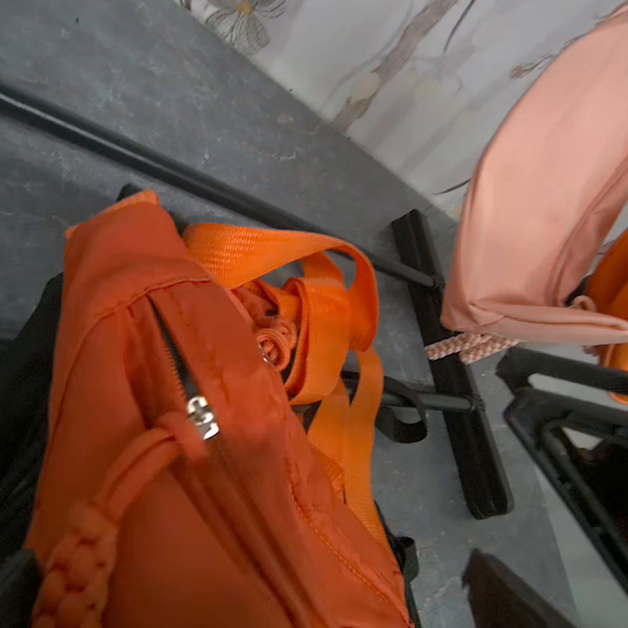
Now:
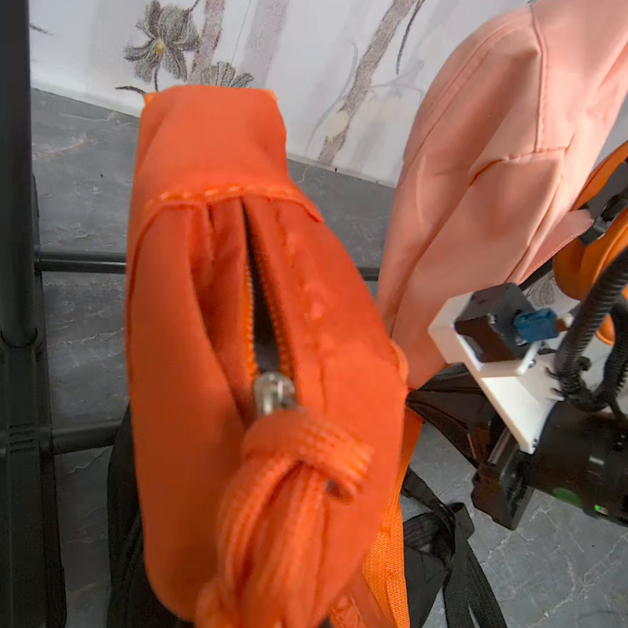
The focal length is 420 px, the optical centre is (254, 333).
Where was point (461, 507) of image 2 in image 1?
[407, 542]
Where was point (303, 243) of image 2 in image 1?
moved
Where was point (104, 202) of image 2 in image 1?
[72, 54]
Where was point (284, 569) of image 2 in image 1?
moved
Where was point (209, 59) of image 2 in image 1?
out of view
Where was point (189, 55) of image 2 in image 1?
out of view
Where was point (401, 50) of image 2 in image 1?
[458, 25]
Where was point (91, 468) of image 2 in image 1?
out of view
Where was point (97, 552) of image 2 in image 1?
out of view
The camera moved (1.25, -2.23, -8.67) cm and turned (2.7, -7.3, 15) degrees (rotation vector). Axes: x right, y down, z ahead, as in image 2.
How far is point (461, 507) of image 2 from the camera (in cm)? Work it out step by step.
Match in image 1: (407, 542)
Lens distortion: small, but non-square pixels can throw off triangulation
Estimated depth: about 42.8 cm
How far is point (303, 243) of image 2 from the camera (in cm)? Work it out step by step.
Match in image 1: it moved, so can't triangulate
Estimated depth: about 9.9 cm
